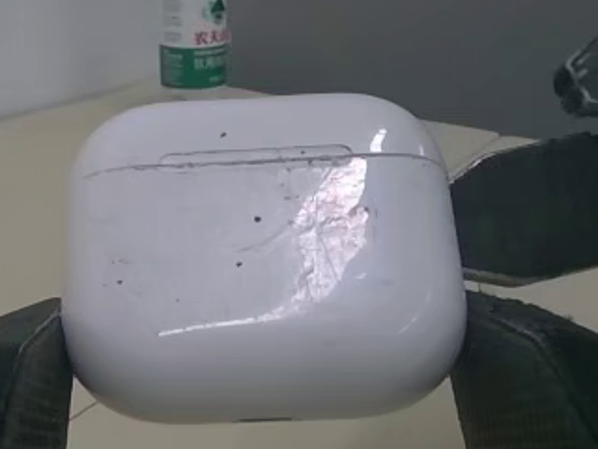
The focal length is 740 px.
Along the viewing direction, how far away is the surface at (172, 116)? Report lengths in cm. approx. 10.0 cm
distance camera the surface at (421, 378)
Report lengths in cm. approx. 8.9 cm
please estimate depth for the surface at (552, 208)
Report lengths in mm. approx. 138 mm
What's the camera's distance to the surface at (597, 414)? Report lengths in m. approx. 0.068 m
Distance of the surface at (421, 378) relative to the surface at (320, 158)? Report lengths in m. approx. 0.031 m
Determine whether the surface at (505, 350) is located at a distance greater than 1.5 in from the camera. yes
